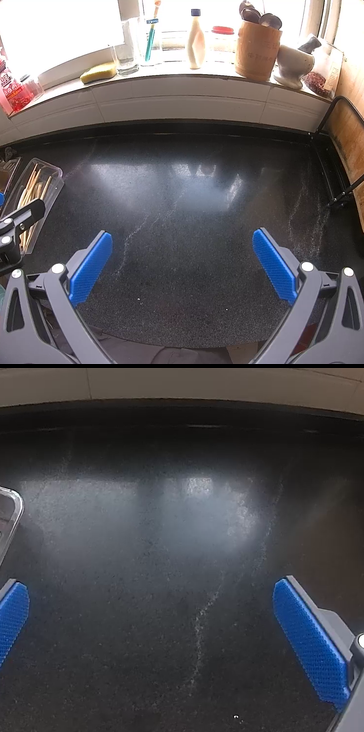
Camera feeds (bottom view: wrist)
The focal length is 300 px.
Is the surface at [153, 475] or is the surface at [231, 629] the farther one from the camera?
The surface at [153, 475]
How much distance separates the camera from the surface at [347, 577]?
37.9 centimetres
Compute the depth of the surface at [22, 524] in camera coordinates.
35.3 centimetres
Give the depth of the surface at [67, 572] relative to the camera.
33.9 centimetres
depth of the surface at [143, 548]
36.3 centimetres
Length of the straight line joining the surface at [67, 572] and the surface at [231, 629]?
20.2 centimetres
